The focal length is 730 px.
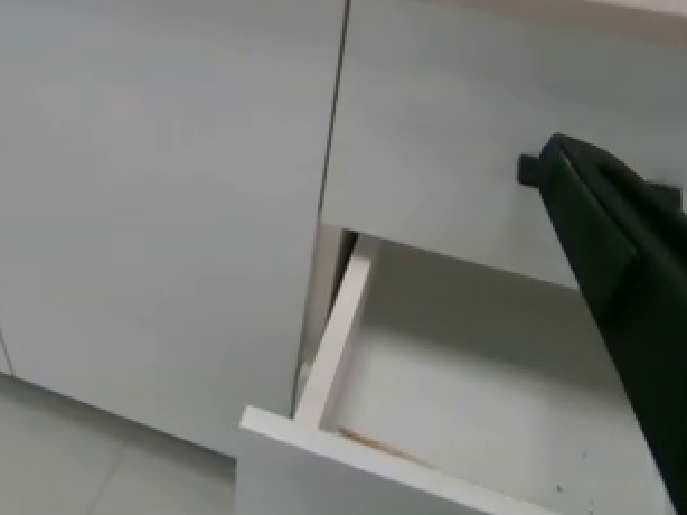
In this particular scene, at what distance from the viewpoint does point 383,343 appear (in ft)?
2.512

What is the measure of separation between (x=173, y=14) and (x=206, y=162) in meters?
0.134

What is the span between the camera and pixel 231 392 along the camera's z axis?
82.6 centimetres

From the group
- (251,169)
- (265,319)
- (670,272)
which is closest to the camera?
(670,272)

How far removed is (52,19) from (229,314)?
0.335m

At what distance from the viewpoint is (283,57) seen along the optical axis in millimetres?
526

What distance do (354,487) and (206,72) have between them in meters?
0.319

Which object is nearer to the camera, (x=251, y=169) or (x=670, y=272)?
(x=670, y=272)

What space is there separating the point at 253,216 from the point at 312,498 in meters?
0.238

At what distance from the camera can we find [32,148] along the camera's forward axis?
64.5 centimetres

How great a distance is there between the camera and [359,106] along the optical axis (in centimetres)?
54.2

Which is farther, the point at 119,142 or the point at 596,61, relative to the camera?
the point at 119,142

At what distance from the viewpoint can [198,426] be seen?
2.921ft

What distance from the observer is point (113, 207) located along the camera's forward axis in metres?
0.671

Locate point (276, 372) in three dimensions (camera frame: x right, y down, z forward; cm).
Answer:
(-7.4, 12.1, 78.1)

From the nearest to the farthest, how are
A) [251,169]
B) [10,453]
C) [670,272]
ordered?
1. [670,272]
2. [251,169]
3. [10,453]

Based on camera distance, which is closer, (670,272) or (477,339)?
(670,272)

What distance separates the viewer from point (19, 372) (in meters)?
0.917

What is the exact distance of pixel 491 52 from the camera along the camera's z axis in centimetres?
49.3

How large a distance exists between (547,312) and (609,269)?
727 mm

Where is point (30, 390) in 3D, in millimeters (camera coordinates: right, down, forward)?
(-456, 196, 1016)

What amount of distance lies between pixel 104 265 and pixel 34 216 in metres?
0.087

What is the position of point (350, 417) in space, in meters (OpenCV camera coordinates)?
(0.002, 0.149, 0.704)
